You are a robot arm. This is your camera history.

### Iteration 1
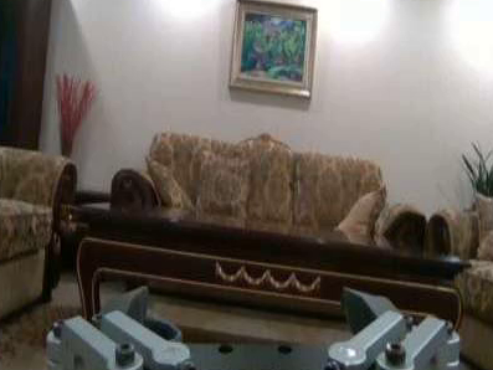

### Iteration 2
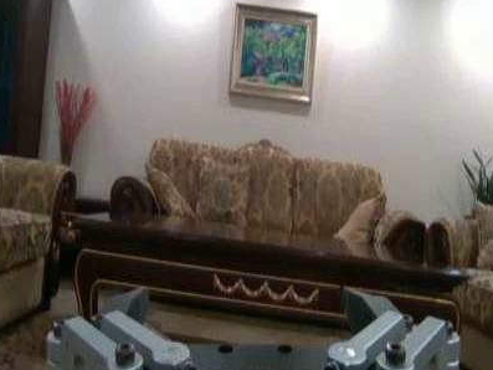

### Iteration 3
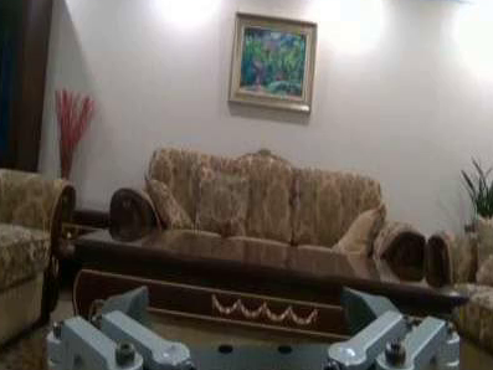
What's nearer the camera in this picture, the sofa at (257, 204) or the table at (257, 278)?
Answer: The table
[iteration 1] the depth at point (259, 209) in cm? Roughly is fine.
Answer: Around 337 cm
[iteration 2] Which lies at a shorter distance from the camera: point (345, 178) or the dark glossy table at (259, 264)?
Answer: The dark glossy table at (259, 264)
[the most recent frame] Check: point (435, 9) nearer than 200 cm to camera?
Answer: No
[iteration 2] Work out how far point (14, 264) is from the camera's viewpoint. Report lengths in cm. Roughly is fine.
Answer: Around 188 cm
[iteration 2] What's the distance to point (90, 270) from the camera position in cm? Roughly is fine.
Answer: Around 171 cm
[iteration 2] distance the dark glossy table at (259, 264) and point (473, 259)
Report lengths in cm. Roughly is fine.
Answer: Around 150 cm
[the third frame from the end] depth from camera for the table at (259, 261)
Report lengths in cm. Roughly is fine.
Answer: Around 173 cm
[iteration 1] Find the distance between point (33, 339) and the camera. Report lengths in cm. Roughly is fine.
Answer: Around 184 cm
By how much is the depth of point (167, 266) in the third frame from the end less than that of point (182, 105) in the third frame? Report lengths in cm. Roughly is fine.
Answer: 205 cm
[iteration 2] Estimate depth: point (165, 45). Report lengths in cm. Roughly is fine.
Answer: Around 377 cm
